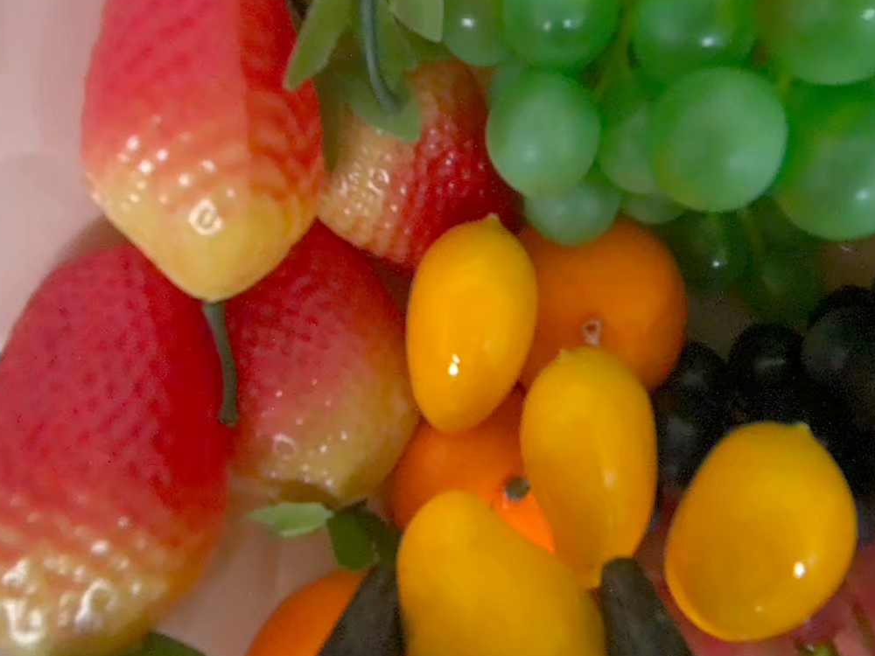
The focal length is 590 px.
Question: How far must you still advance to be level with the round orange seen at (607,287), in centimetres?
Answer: Approx. 4.0 centimetres.

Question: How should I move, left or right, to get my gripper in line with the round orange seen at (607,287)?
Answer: Looks like right.

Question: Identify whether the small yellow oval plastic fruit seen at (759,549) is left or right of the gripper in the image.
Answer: Right for the small yellow oval plastic fruit seen at (759,549).

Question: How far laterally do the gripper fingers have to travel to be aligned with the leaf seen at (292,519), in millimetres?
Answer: 38 millimetres to the left, more or less.

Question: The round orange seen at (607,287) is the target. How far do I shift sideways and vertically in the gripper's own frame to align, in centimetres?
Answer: To center the round orange seen at (607,287) on the tool axis, the gripper moves 2.2 centimetres to the right and 3.0 centimetres up.

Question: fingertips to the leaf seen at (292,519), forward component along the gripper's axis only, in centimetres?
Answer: That'd be 1.6 centimetres.

